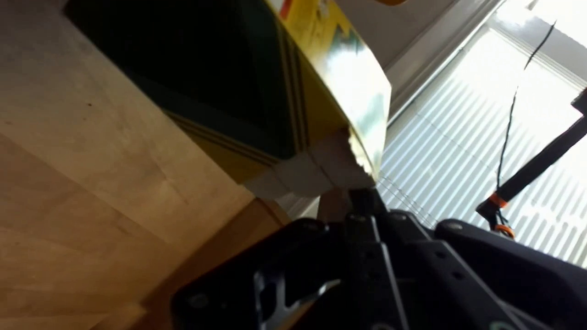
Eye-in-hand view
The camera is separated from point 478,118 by 0.89 m.
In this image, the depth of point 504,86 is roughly 0.92 m.
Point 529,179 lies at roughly 0.57 m from the camera.
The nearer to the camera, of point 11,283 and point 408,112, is point 11,283.
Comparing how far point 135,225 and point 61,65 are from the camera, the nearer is point 61,65.
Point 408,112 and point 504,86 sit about 0.30 m from each other.
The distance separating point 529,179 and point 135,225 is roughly 0.60 m.
